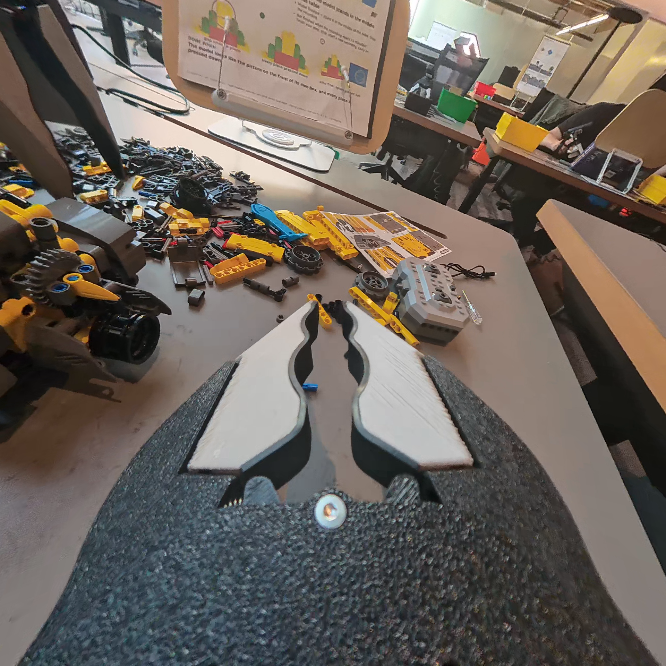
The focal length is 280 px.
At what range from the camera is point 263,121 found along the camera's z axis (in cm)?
42.1

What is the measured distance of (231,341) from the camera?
0.214m

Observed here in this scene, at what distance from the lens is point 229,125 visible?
0.538 meters

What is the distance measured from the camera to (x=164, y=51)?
369 mm

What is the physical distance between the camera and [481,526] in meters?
0.050

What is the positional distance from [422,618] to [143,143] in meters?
0.508

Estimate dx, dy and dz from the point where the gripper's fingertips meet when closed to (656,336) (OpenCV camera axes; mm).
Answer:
(290, 18, 97)

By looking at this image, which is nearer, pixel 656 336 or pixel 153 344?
pixel 153 344

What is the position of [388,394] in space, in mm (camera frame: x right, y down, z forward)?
(16, 18, 82)

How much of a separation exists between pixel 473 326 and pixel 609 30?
22.894 ft

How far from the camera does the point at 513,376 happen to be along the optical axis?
0.920 ft

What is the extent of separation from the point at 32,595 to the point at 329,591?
149mm

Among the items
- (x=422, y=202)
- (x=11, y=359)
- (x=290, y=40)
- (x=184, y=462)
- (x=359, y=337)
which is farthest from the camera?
(x=422, y=202)

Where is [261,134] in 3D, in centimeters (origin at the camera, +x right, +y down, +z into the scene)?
(-13.9, -38.4, 54.0)

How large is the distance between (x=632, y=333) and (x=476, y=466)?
0.334 meters

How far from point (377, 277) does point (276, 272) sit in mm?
111

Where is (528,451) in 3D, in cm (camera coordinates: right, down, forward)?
(4.8, 2.9, 6.8)

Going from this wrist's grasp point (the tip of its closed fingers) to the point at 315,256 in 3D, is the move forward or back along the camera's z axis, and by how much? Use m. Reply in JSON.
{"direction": "forward", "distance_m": 0.153}

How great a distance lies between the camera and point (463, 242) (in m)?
0.483

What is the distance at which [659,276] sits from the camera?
372mm

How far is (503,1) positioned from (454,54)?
13.964 ft

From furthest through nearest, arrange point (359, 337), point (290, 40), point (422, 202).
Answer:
1. point (422, 202)
2. point (290, 40)
3. point (359, 337)

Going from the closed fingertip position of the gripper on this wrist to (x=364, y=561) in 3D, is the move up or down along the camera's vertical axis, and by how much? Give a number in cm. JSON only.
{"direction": "down", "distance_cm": 5.1}

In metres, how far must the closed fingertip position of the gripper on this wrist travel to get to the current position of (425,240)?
0.351

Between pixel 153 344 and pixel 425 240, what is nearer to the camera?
pixel 153 344

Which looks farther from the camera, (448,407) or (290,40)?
(290,40)

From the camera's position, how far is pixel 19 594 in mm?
108
